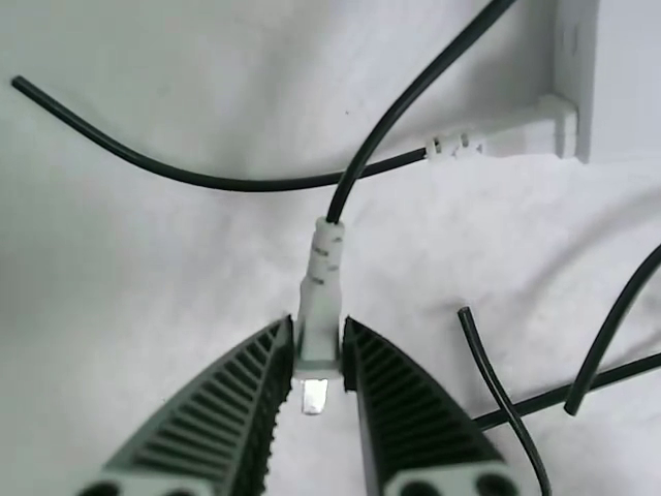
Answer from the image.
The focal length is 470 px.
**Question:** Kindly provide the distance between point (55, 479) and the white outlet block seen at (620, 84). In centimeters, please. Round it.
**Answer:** approximately 25 cm

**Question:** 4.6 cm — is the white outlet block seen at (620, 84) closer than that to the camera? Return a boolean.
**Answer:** false

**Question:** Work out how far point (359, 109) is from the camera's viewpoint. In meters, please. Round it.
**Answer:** approximately 0.12 m

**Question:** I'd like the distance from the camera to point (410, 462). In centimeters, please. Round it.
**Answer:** approximately 8 cm

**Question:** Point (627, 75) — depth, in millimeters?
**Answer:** approximately 98 mm

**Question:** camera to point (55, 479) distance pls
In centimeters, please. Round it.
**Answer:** approximately 20 cm

